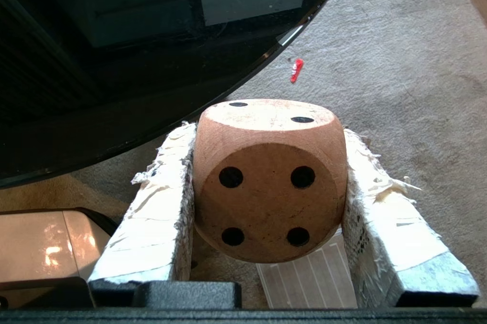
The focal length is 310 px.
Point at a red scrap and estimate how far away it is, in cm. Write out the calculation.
Position in the image: (295, 70)
Edges: (290, 82), (301, 58)
Size in the image = sqrt((301 - 290)**2 + (82 - 58)**2) = 26 px
True size ~ 7.0 cm
Distance from the camera = focal length * true size / size in the image = 310 * 7.0 / 26 = 83.5 cm
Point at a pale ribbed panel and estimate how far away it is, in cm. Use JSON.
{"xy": [313, 280], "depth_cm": 63.4}
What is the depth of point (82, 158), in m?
0.264
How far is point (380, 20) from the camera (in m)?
0.813
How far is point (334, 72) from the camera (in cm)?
77.0
